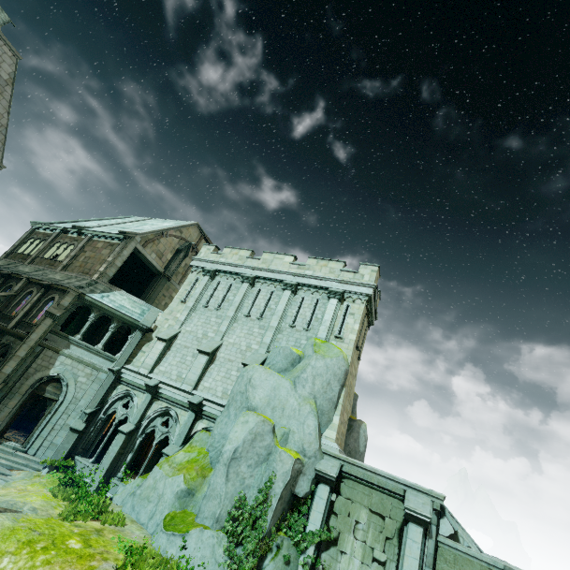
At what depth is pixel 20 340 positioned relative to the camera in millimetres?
17599

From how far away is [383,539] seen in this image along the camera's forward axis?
10898 mm

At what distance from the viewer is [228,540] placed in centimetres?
1024

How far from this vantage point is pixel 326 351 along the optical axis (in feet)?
51.5

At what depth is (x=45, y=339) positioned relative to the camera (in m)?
17.9

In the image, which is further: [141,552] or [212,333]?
[212,333]

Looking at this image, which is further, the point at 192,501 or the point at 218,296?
the point at 218,296

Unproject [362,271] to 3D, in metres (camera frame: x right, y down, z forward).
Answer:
(4.87, -0.80, 18.70)

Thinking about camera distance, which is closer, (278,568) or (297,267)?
(278,568)

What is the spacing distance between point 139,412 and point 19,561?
895cm

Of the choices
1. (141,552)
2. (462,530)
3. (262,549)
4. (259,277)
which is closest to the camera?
(141,552)

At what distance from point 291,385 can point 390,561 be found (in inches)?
285

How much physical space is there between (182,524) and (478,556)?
1056cm

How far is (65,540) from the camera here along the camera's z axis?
895 centimetres

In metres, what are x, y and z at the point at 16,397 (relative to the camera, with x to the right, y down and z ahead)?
(-14.64, 6.15, 16.45)

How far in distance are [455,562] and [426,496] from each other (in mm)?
2069

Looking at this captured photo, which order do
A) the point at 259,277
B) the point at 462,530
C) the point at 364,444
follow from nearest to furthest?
the point at 462,530, the point at 364,444, the point at 259,277

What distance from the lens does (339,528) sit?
1147cm

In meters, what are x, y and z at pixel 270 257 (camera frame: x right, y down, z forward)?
(-1.00, -1.92, 21.53)

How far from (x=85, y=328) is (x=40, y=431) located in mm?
5936

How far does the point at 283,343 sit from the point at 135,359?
9755 mm

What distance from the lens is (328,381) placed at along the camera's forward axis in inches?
572

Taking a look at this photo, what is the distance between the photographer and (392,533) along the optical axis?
35.8 feet
